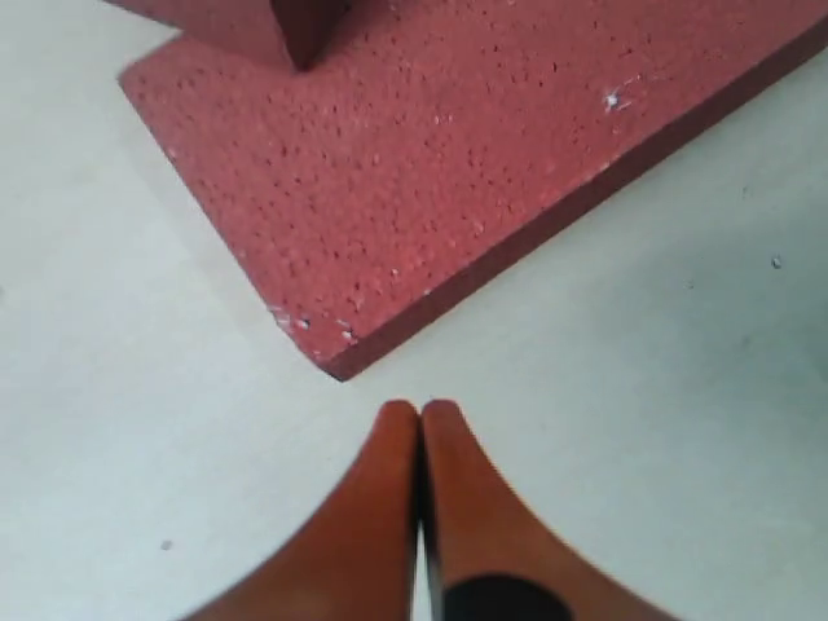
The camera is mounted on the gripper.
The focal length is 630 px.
> left shift needed to align gripper with the flat brick at 453,170?
nope
> In the approach direction, what's the distance between the fingertips and the flat brick at 453,170, in meters? Reply in plain English.
0.085 metres in the pointing direction.
> how far up or down should you move the gripper, in its own frame, to line up on the flat brick at 453,170, in meters? Reply in plain English.
I'd say 0.037 metres up.
